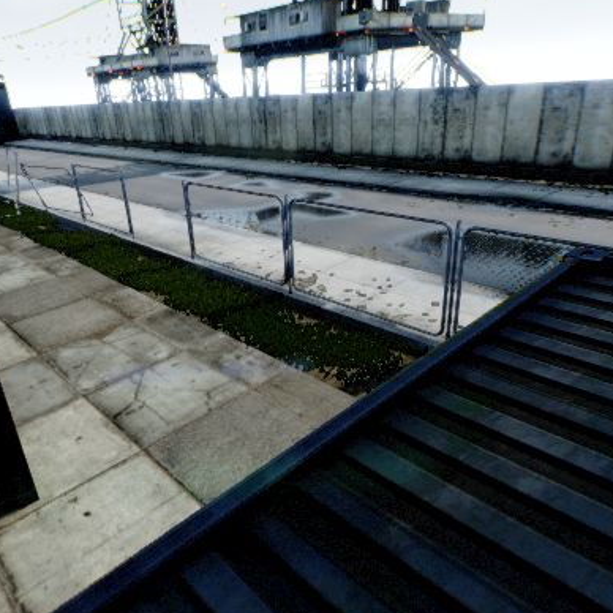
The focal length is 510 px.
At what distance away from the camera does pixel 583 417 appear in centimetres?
257

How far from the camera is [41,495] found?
589cm

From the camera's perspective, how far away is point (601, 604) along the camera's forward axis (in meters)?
1.71

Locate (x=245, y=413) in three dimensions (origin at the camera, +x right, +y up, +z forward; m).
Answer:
(-0.93, -1.57, 7.39)

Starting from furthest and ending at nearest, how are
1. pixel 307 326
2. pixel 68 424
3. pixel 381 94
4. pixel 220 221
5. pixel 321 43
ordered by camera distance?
pixel 321 43
pixel 381 94
pixel 220 221
pixel 307 326
pixel 68 424

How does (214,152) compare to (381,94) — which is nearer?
(381,94)

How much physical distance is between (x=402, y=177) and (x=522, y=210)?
629 centimetres

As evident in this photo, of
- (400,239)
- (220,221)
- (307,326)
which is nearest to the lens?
(307,326)

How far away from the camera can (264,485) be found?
201cm

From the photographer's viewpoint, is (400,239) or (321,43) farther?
(321,43)

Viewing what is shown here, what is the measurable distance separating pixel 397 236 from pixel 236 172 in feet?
46.9

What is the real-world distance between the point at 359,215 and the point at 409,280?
6.61 m

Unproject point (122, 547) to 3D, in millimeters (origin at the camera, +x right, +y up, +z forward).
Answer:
(-1999, -2599, 5243)

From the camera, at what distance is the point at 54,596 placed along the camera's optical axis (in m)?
4.71

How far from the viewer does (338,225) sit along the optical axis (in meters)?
16.9

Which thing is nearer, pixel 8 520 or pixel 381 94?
pixel 8 520

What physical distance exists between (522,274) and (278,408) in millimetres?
7669

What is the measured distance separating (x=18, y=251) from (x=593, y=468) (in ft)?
55.0

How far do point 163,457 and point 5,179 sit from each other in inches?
1167

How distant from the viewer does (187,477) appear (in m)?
6.19

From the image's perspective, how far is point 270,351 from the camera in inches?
356

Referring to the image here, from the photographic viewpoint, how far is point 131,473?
6253mm

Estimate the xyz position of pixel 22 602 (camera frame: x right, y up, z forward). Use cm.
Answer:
(-278, -290, 464)
